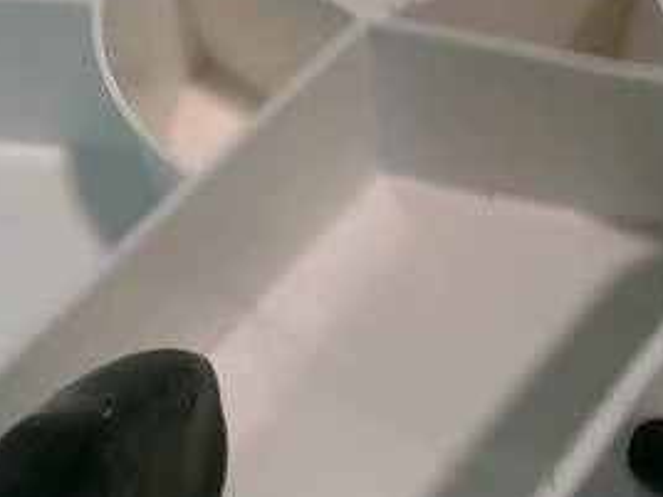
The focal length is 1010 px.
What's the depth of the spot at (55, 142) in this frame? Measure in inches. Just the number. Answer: 6.5
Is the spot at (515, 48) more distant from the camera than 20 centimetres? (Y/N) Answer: N
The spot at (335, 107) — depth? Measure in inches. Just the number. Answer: 5.9
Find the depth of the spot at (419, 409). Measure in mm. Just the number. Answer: 142
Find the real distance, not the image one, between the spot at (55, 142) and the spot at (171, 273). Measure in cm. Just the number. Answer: 4.0
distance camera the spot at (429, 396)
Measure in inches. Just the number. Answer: 5.6
